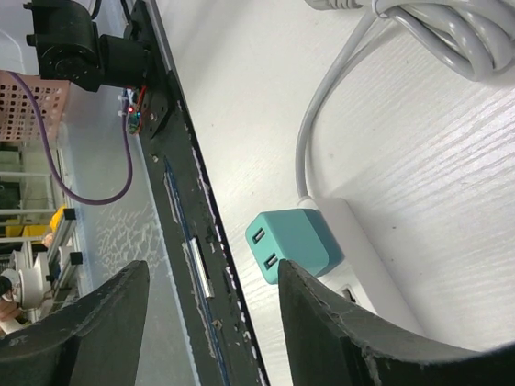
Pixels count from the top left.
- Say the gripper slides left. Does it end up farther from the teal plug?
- yes
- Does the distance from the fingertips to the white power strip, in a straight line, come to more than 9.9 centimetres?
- yes
